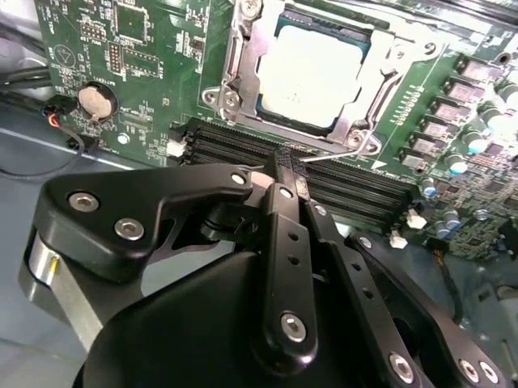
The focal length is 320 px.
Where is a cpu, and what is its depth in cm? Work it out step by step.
Pixel: (310, 74)
Edges: (261, 62), (356, 91)
Apparent span = √((356 − 261)² + (91 − 62)²) = 99 px
Physical span ≈ 4.8 cm
Depth = focal length × physical span ÷ apparent span = 320 × 4.8 ÷ 99 = 15.5 cm
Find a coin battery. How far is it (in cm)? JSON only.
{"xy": [96, 102], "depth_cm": 18.6}
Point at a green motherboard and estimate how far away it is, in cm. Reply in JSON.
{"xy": [137, 48], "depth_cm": 16.7}
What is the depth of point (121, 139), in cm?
20.6
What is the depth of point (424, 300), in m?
0.10
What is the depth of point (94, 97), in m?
0.18
